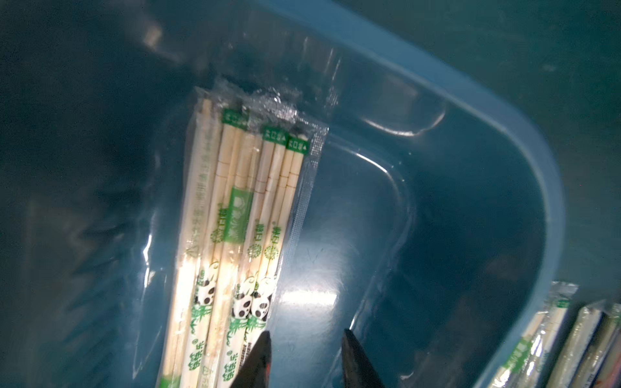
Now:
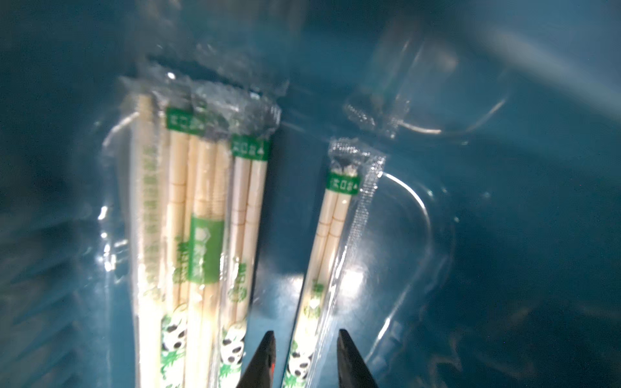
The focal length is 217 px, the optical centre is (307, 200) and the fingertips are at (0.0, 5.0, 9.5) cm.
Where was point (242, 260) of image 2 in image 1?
[259, 221]
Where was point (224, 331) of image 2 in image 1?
[238, 286]
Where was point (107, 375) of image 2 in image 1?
[136, 337]
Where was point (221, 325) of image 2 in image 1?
[238, 280]
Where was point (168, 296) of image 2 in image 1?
[205, 254]
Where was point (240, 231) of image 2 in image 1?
[261, 198]
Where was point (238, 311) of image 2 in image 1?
[253, 266]
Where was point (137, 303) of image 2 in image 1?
[180, 259]
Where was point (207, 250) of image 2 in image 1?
[241, 215]
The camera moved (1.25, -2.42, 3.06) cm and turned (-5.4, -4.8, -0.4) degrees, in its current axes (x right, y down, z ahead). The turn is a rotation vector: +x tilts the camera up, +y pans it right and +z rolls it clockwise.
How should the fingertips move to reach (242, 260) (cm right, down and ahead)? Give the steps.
Match in image 1: (259, 221)
Lens distortion: small
Without the rotation = (259, 221) rotated by (5.4, 4.8, 0.4) degrees = (278, 200)
Disparity in y = 200 − 260 = -60 px
Pixels from centre = 200 − 200 = 0 px
Depth = (focal length × move down − pixels from centre × move ahead) ÷ disparity = (217 × (-2.42) − 0 × 3.06) ÷ (-60) = (-525.14 − 0) ÷ (-60) = -525.14 ÷ (-60) = 8.8 cm
Right of the camera ≈ -2.6 cm
Down from the camera ≈ 2.2 cm
Offset = (right, down, depth) − fingertips = (-2.6, 2.2, 8.8) − (0.0, 5.0, 9.5) = (-2.6, -2.8, -0.7) cm
Between the fingers? no
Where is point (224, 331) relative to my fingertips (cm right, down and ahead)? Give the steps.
Match in image 1: (238, 286)
Lens distortion: small
Without the rotation = (238, 286) rotated by (5.4, 4.8, 0.4) degrees = (259, 261)
Disparity in y = 261 − 331 = -70 px
Pixels from centre = 261 − 200 = 61 px
Depth = (focal length × move down − pixels from centre × move ahead) ÷ disparity = (217 × (-2.42) − 61 × 3.06) ÷ (-70) = (-525.14 − 186.66) ÷ (-70) = -711.8 ÷ (-70) = 10.2 cm
Right of the camera ≈ -3.9 cm
Down from the camera ≈ 5.8 cm
Offset = (right, down, depth) − fingertips = (-3.9, 5.8, 10.2) − (0.0, 5.0, 9.5) = (-3.9, 0.8, 0.7) cm
Between the fingers? maybe
